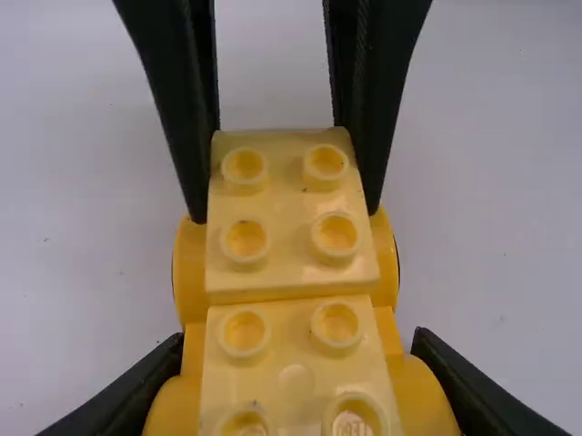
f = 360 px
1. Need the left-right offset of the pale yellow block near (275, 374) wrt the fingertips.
left 0.004 metres
